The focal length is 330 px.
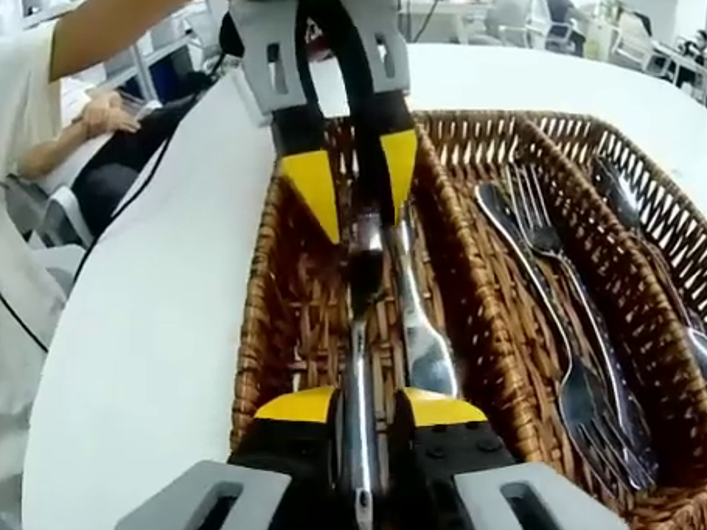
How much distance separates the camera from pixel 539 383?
0.122 m

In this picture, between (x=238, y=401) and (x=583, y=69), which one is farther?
(x=583, y=69)

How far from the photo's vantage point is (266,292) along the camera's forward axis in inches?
4.73

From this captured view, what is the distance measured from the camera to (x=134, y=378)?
0.149 metres

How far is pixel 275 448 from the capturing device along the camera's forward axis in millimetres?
71

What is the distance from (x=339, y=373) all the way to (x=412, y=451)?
2.80 inches

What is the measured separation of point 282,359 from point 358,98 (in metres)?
0.126

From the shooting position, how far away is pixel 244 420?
86mm

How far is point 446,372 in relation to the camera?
0.130 metres

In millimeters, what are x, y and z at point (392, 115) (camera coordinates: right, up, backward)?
(19, 72, -148)

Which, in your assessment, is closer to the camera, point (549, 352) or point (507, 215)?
point (549, 352)

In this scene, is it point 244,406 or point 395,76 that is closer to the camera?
point 244,406

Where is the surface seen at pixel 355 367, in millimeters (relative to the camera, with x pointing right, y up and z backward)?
(1, -44, -136)

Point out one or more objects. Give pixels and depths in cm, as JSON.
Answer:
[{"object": "basket", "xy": [255, 322], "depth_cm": 10.7}]

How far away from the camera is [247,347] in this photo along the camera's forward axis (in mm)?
101

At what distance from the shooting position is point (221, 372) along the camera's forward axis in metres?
0.151

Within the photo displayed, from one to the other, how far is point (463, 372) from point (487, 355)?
2.7 centimetres

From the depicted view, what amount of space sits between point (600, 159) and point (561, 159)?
0.231 feet
